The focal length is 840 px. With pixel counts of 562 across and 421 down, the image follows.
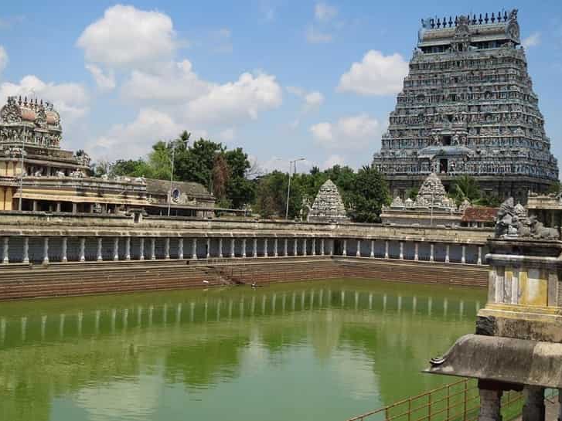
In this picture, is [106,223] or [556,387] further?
[106,223]

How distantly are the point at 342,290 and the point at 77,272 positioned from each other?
56.0ft

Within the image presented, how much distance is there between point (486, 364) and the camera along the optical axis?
38.1ft

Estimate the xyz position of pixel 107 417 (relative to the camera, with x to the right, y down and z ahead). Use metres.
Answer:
(-4.08, 4.86, 19.69)

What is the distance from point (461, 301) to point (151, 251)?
17.0 meters

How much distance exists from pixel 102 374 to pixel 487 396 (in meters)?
14.9

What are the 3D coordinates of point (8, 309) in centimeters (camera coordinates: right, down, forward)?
(-1085, 393, 3335)

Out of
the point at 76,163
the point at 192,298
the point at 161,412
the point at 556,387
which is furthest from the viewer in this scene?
the point at 76,163

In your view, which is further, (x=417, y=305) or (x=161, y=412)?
(x=417, y=305)

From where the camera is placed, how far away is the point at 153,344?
29.2 m

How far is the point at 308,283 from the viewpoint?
51.8m

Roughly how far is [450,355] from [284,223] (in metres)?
43.0

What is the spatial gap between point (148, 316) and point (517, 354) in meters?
25.2

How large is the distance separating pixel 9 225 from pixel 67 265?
3.26 meters

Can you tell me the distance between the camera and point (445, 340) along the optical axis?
32.9 m

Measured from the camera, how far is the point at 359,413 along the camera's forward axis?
68.1 ft

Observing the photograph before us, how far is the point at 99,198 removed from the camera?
5172cm

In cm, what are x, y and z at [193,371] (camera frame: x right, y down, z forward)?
(-263, 484, 2521)

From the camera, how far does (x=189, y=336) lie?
1222 inches

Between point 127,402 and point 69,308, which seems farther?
point 69,308

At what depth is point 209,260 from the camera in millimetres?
46763

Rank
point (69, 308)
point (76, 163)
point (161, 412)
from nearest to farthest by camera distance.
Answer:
point (161, 412) → point (69, 308) → point (76, 163)

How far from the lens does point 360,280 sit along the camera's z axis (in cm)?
5458
